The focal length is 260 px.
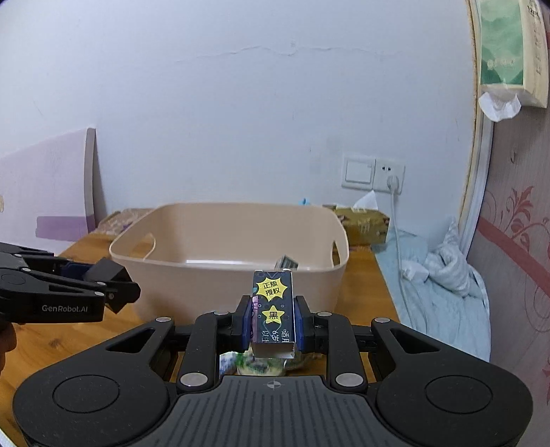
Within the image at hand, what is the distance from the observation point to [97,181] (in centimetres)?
76.5

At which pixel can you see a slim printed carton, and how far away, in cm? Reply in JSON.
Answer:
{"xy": [273, 311], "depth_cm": 12.4}

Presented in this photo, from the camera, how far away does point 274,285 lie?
0.14 meters

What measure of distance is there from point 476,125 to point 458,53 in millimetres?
217

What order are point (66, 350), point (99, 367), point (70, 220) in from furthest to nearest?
1. point (70, 220)
2. point (66, 350)
3. point (99, 367)

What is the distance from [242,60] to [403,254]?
0.64 metres

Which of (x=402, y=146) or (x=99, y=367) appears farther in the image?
(x=402, y=146)

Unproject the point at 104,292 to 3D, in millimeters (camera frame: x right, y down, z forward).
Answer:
(-121, 47, 153)

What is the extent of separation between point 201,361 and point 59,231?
1.02m

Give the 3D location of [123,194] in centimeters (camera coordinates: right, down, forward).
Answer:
(-50.4, -10.4, 77.3)

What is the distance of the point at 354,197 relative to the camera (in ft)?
2.29

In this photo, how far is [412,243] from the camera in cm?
63.3

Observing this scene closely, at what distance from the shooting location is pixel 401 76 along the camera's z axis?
0.55m

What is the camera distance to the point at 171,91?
0.64 metres

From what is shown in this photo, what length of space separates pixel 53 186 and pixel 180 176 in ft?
1.72

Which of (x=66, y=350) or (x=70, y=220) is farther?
(x=70, y=220)

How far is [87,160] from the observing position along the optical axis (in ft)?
2.25

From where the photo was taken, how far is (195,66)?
1.984 ft
